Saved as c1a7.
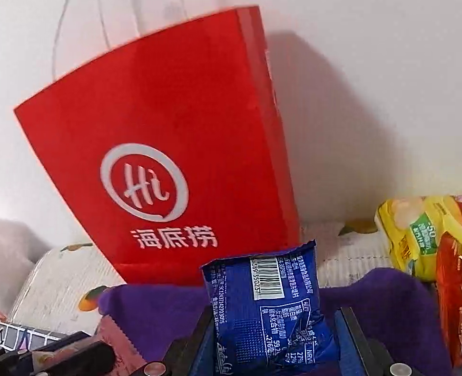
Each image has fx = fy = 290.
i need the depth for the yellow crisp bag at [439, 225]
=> ~24.2 centimeters.
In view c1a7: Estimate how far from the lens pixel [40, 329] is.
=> ~33.4 centimeters.
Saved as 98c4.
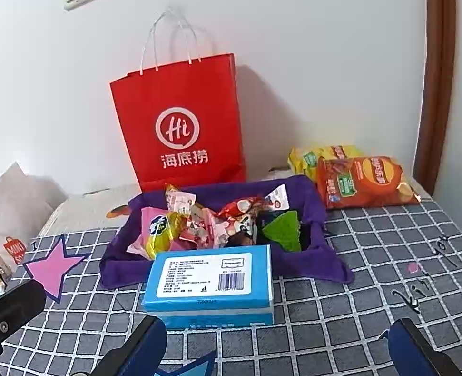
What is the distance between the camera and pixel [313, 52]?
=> ~57.9 centimeters.
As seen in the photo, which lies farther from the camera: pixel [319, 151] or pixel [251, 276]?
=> Pixel [319, 151].
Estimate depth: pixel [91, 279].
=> ~44.2 centimeters.
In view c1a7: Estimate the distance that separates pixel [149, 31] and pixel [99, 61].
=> ~12.6 centimeters.
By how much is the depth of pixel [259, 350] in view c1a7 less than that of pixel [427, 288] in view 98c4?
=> 22.3 centimeters.
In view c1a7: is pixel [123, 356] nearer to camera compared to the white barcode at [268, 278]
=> No.
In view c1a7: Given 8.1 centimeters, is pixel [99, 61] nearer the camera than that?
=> No.
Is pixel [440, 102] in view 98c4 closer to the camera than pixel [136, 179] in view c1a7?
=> No.
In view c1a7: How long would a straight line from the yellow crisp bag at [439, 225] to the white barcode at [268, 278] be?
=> ~23.4 centimeters.
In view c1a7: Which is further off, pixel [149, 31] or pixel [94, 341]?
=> Pixel [149, 31].
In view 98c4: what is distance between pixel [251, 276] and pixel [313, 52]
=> ~49.8 centimeters.
